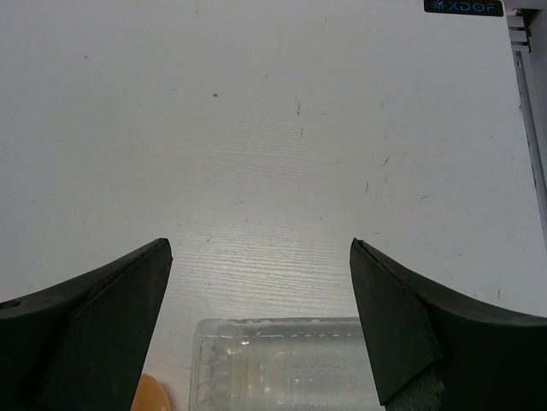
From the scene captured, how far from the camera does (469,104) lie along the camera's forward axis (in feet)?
1.37

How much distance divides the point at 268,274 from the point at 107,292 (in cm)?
26.4

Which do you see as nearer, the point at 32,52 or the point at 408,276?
the point at 408,276

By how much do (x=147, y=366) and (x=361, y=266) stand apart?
27.9cm

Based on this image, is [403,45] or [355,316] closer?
[355,316]

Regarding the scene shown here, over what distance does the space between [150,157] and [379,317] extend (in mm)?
365

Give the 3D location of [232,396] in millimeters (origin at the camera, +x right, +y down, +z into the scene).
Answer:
(-38, 173, 308)

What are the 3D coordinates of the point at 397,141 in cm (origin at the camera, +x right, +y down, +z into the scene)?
(14.8, -8.3, 40.1)

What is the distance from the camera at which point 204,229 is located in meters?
0.37

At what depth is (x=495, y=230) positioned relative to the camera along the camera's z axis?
0.36 meters

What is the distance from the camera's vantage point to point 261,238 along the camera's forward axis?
36.4 cm

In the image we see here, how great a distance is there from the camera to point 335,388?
1.011 feet

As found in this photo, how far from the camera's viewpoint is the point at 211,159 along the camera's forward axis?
0.40 meters

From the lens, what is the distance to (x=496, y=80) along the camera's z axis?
1.406ft

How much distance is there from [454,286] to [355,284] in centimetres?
25.1

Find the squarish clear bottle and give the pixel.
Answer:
[282, 364]

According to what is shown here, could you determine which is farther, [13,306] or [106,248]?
[106,248]

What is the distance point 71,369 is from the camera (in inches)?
3.02
